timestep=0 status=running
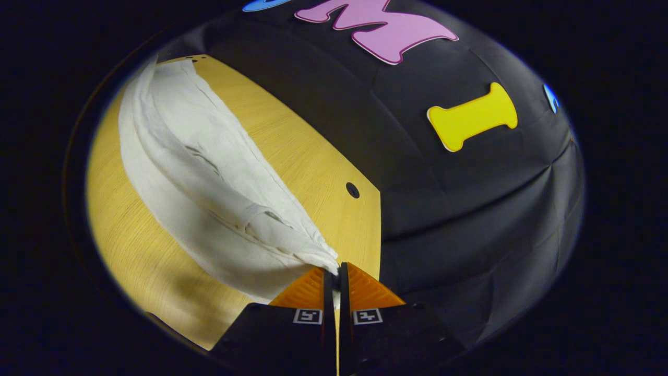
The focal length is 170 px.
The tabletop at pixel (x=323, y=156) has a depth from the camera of 18.1 in.
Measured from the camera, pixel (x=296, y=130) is 17.2 in away.
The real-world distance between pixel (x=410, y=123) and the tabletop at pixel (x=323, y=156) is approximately 10.4 in.
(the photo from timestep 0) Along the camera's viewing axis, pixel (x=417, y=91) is 11.9 in out.
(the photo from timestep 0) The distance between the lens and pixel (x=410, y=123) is 14.9 in.
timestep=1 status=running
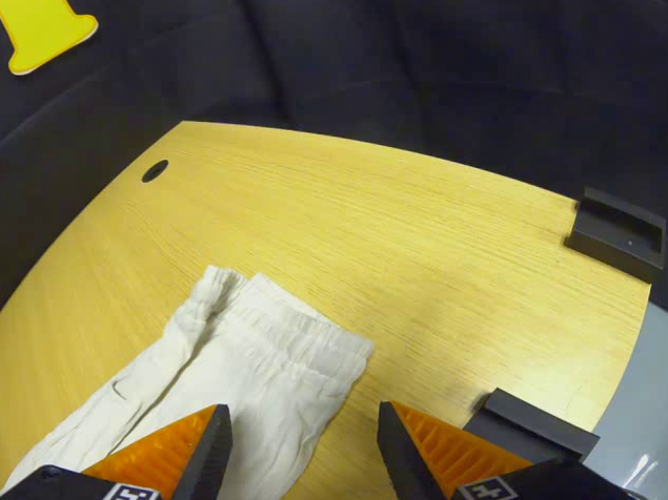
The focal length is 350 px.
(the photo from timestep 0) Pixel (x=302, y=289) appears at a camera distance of 3.4 in.
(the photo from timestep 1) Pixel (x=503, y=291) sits 8.3 in from the camera.
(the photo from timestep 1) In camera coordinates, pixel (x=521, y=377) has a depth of 6.6 in.
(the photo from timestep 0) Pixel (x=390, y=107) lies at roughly 14.2 in from the camera.
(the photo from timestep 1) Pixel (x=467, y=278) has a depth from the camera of 8.9 in.
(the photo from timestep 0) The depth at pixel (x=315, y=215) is 12.8 in.
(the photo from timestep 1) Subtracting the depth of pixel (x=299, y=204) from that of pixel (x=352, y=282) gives -3.0 in.
